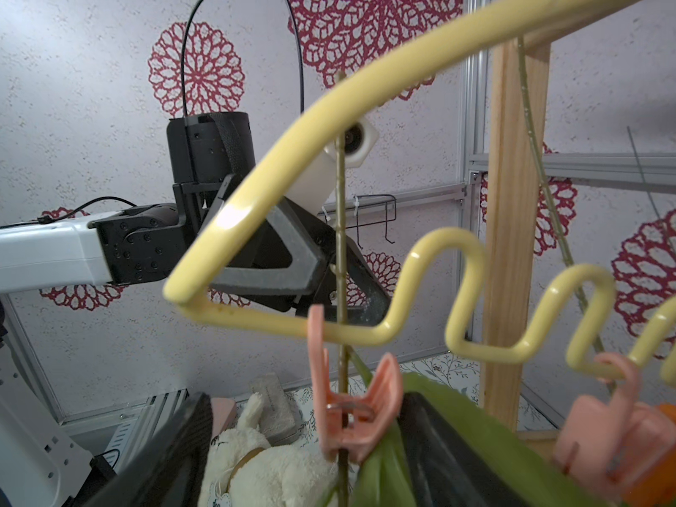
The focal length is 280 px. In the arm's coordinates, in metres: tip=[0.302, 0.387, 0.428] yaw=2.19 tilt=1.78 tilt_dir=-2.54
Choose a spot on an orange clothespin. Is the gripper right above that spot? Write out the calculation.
Orange clothespin: at (374, 409)
Spot straight below the gripper: (309, 423)
Offset right in the picture ~ 0.022 m
Offset up in the picture ~ 0.000 m
Picture right, in the arm's axes = (cos(yaw), sin(yaw)) = (cos(2.19), sin(2.19)) = (-0.580, 0.814)
Picture up, in the arm's axes = (-sin(yaw), cos(yaw)) = (-0.814, -0.580)
Move = offset right * picture right + offset up * picture up = 0.022 * (-0.580, 0.814) + 0.000 * (-0.814, -0.580) = (-0.013, 0.018) m
Goal = tip + move = (0.302, 0.387) + (-0.013, 0.018) = (0.289, 0.405) m
Length of the move = sqrt((-0.013)**2 + 0.018**2) = 0.022 m
Lined up (within 0.02 m)? 0.022 >= 0.02, so no
